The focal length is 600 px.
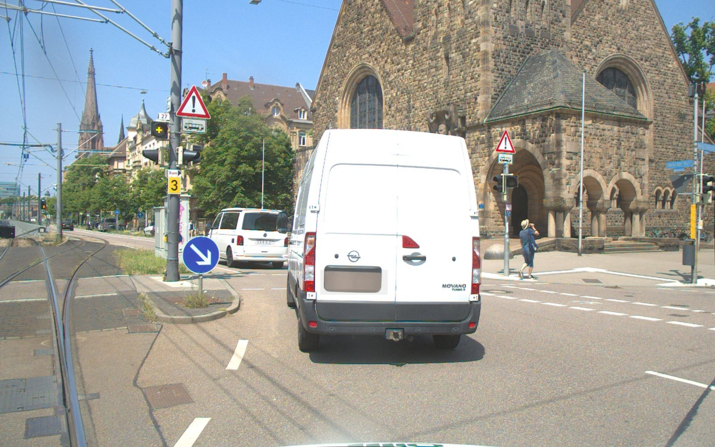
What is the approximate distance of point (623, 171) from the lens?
105 ft

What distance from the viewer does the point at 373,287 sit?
625cm

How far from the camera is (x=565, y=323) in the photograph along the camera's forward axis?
9.68 meters

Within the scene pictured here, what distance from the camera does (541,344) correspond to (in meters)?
7.87

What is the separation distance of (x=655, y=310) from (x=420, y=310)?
7.25m

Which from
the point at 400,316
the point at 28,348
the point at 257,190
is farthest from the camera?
the point at 257,190

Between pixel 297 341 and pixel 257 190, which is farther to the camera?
pixel 257 190

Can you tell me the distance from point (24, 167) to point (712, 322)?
145ft

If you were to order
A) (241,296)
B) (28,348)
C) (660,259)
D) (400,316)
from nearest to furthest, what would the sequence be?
1. (400,316)
2. (28,348)
3. (241,296)
4. (660,259)

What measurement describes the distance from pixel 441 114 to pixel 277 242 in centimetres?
1990

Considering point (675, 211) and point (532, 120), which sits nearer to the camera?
point (532, 120)

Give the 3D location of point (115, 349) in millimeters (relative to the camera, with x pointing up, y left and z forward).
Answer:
(-1446, 2904, 7051)

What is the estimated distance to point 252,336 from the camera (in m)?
7.85

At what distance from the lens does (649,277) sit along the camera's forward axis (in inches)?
771

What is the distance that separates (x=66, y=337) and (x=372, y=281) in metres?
4.30

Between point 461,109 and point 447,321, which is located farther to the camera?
point 461,109

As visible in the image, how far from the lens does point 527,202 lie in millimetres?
37025

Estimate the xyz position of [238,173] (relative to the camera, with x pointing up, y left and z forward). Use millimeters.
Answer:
(3943, 11109, 53561)

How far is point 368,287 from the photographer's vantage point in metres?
6.24

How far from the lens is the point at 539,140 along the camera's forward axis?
30472 millimetres

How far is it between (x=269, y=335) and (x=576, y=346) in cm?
399

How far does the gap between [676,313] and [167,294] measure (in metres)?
9.63

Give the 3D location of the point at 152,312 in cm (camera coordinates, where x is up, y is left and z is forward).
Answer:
(-133, 317, 906)
